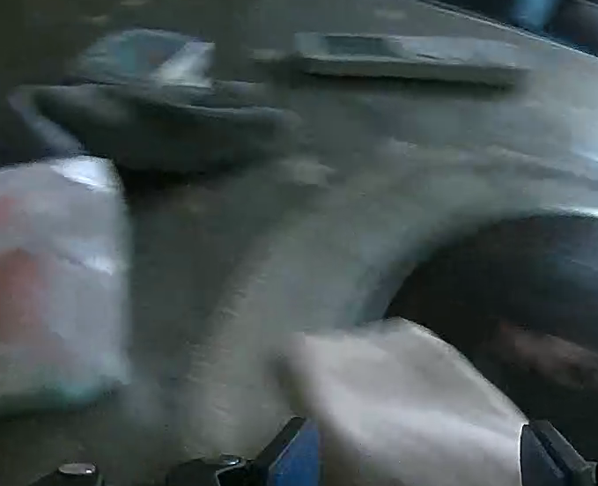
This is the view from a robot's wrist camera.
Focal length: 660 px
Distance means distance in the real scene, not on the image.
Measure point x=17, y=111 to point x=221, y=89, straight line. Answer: ~12.1 cm
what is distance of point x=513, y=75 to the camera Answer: ~43.6 cm
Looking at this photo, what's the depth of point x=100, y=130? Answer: ~29.4 cm
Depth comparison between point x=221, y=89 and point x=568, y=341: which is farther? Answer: Point x=221, y=89
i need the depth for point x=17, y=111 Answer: ~26.9 cm
